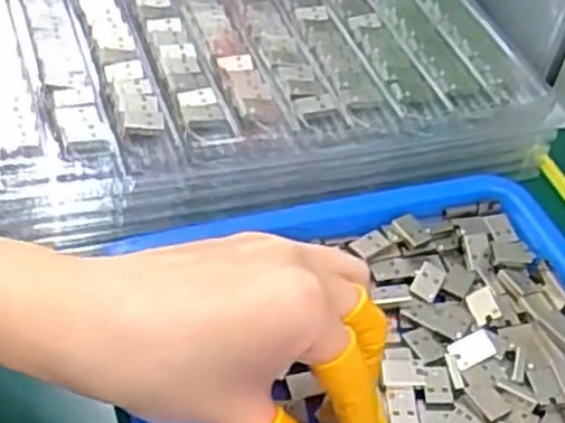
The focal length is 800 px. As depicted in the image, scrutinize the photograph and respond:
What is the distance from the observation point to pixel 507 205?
0.392 metres

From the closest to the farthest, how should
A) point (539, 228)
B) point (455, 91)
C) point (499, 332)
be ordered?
point (499, 332), point (539, 228), point (455, 91)

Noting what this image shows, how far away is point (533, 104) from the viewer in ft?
1.360

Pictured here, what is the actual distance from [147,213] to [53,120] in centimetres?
6.1

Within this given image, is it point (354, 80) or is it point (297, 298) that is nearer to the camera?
point (297, 298)

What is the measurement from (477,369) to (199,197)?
144 millimetres

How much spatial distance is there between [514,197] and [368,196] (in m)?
0.074

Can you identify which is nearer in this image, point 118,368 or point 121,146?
point 118,368

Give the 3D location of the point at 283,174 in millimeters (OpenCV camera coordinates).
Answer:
(1, -17, 375)

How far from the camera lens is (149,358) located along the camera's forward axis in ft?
0.789

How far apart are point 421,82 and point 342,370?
20.3 centimetres

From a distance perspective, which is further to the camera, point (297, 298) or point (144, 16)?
point (144, 16)

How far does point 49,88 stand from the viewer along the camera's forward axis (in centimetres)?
38.9

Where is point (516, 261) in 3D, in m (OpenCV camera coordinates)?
(0.111, 0.024, 0.373)

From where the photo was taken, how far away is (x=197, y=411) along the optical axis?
25.5 centimetres

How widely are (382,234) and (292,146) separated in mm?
59

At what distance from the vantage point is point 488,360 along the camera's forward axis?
0.333 metres

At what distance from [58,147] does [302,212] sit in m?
0.113

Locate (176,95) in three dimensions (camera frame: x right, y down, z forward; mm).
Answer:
(-51, -56, 394)

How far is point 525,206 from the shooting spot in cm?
38.9

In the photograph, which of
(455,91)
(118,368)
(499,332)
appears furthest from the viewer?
(455,91)

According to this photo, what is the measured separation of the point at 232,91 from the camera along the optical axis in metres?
0.397

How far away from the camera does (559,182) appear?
438 millimetres
